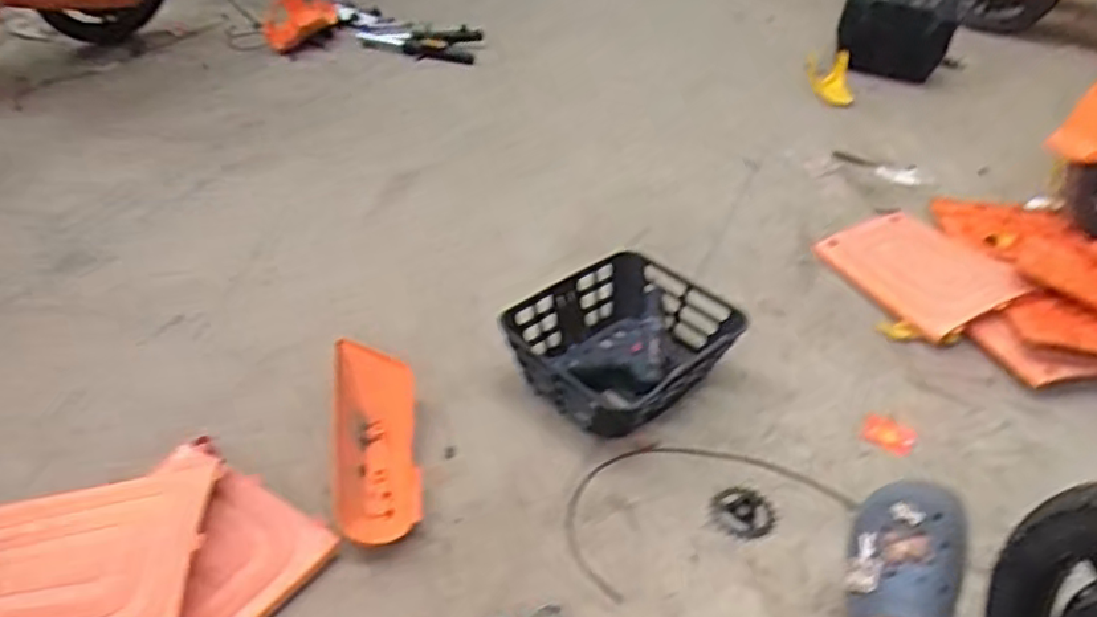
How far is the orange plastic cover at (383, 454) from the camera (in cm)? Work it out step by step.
Edges: (376, 349), (375, 546)
Physical size ≈ 27.0 cm
Apparent size = sqrt((376 - 375)^2 + (546 - 349)^2) = 197 px
Focal length ≈ 790 px
Distance from the camera = focal length * physical size / apparent size = 790 * 27.0 / 197 = 108.3 cm
